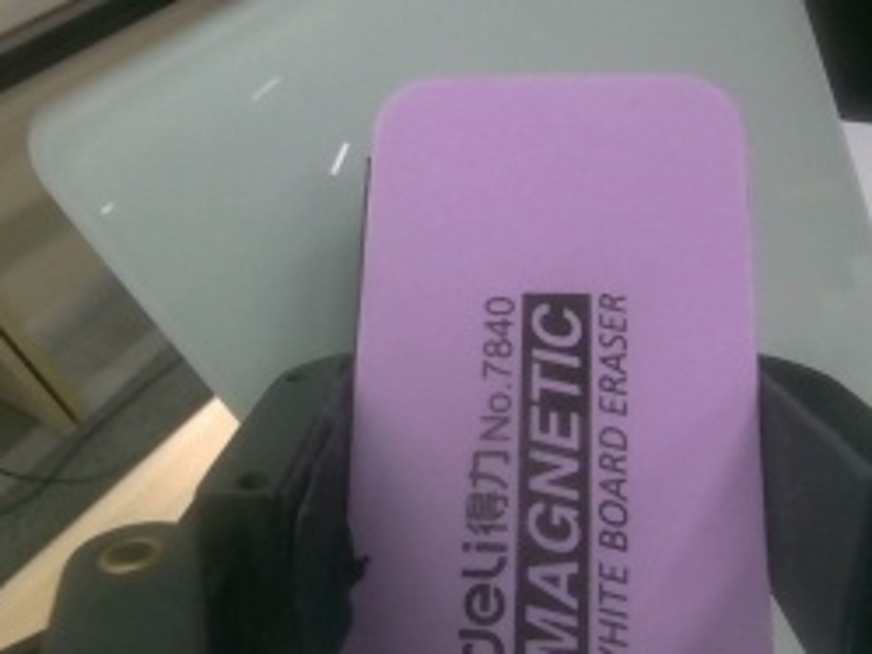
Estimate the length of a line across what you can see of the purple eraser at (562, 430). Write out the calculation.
Actual size ≈ 4.2 cm
Opposite edges: (355, 430), (754, 430)
Size in the image = 754 − 355 = 399 px
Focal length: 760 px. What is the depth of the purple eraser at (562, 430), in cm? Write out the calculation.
Distance from the camera = focal length × actual size / size in the image = 760 × 4.2 / 399 = 8.0 cm
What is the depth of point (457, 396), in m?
0.081
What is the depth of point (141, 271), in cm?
10.7
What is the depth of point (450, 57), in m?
0.149
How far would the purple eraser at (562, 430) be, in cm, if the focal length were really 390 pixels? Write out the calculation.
Distance from the camera = focal length × actual size / size in the image = 390 × 4.2 / 399 = 4.1 cm
